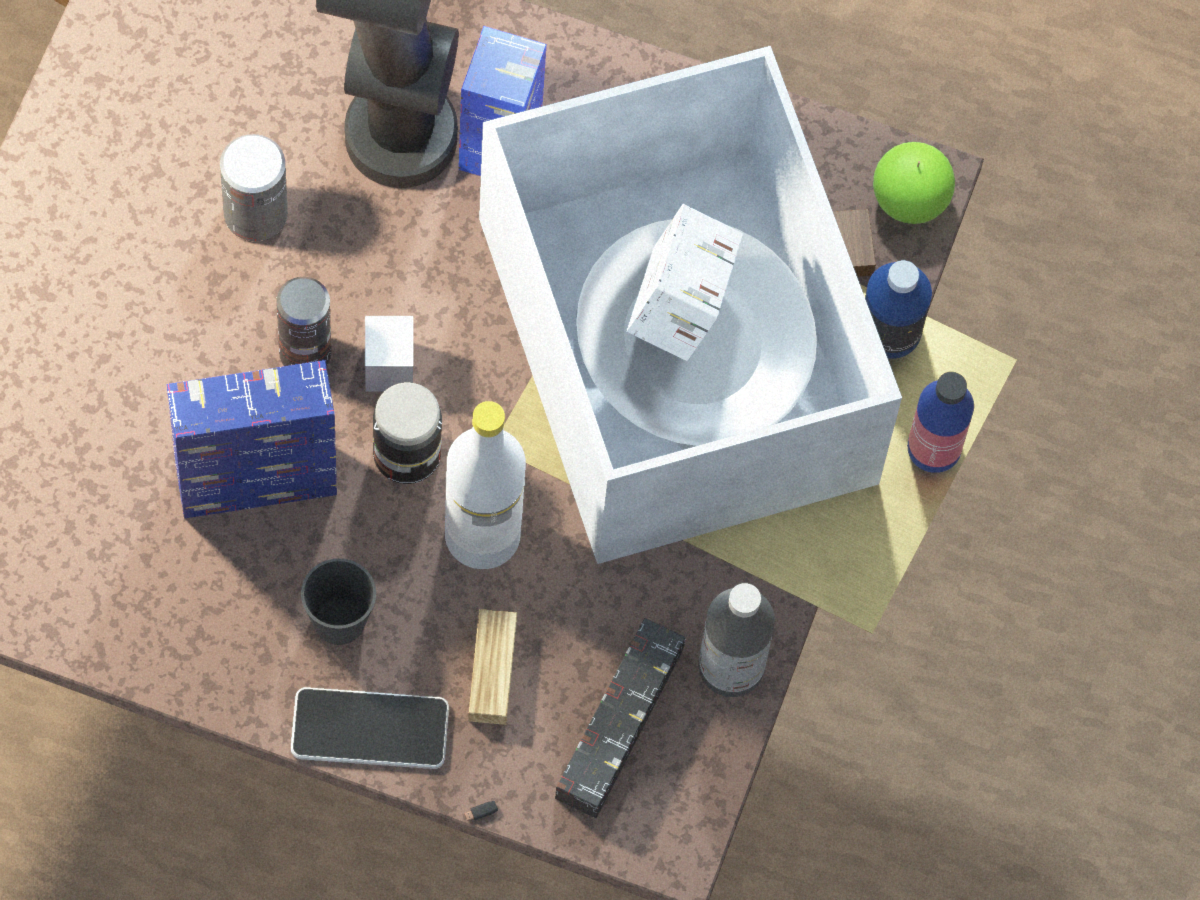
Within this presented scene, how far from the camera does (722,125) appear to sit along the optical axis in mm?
4692

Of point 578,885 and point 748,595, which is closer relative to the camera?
point 748,595

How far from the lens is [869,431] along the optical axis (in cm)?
449.2

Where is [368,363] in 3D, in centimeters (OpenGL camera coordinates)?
(-23.2, 8.7, -459.6)

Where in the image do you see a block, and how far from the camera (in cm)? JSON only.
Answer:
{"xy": [492, 667], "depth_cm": 451.8}

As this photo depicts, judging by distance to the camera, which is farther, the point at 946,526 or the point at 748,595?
the point at 946,526

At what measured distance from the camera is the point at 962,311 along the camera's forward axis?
18.540ft

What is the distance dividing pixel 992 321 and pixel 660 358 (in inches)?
46.02

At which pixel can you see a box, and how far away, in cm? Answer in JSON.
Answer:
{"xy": [620, 718], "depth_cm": 449.0}

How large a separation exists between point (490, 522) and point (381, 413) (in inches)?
6.37

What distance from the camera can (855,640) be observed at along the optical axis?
547.7cm

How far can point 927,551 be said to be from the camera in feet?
18.127

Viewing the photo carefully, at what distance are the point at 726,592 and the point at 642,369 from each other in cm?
26.0

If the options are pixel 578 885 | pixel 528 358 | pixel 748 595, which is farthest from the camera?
pixel 578 885

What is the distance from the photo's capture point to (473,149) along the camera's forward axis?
4702mm

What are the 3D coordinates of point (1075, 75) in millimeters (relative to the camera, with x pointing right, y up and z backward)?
(600, 473, -5785)

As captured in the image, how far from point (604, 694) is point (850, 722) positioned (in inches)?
38.78

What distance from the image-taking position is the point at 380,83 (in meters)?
4.573

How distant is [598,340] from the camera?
4.542 meters
